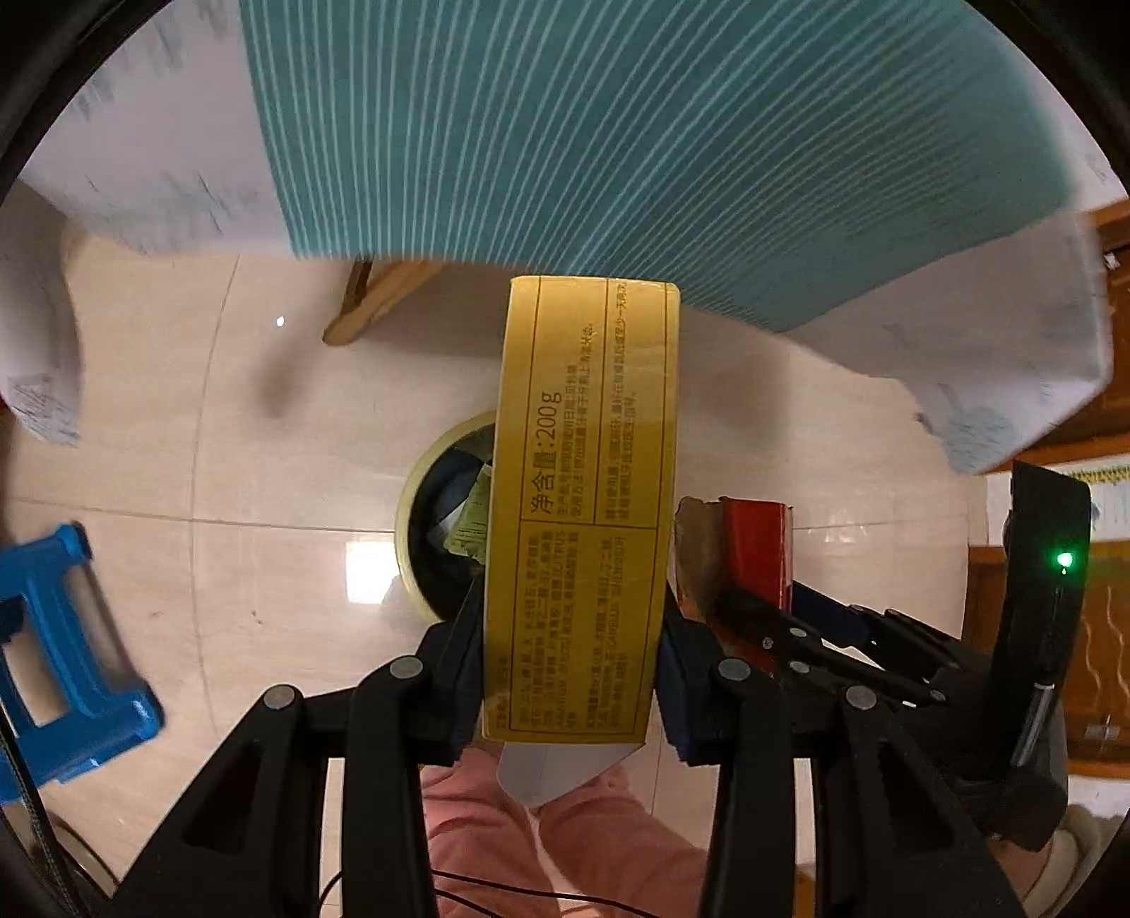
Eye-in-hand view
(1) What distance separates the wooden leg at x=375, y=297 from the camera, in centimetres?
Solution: 43.5 centimetres
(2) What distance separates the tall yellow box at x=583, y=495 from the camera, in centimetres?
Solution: 9.5 centimetres
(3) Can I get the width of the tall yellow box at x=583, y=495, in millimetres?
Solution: 41 millimetres
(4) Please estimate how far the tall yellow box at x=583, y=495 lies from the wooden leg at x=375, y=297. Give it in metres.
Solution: 0.457 metres
